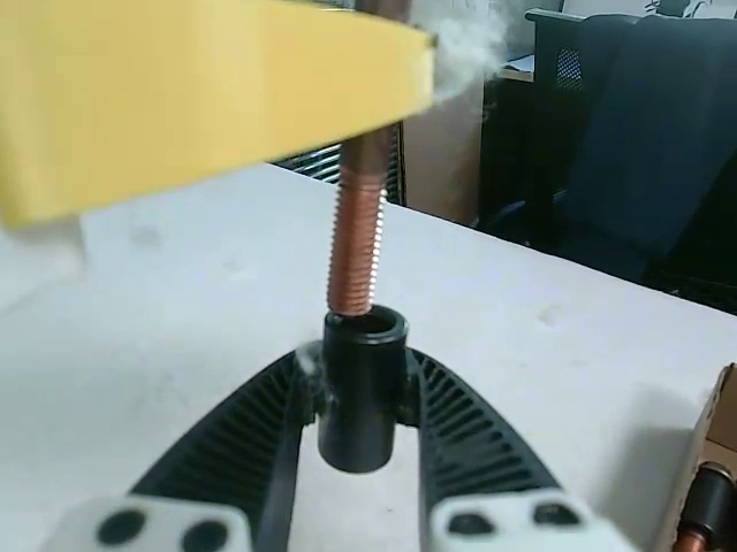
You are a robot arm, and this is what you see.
Q1. depth of the point at 567,300
A1. 37.9 cm.

Q2. How much more distant than the point at 316,485 is the point at 259,278?
A2. 15.1 cm.

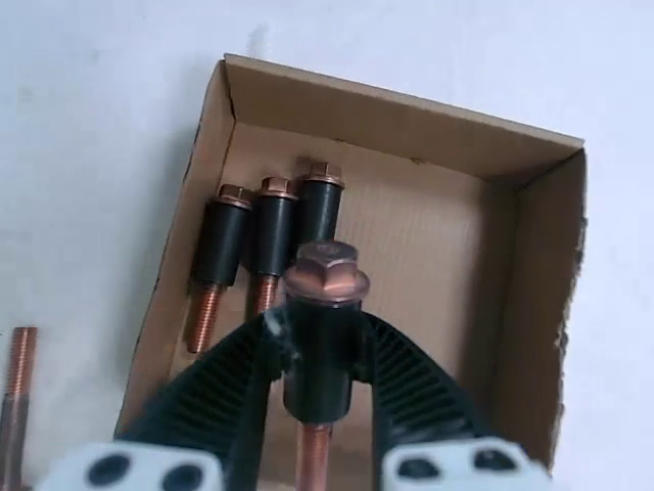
Q3. depth of the point at 364,155
A3. 21.2 cm.

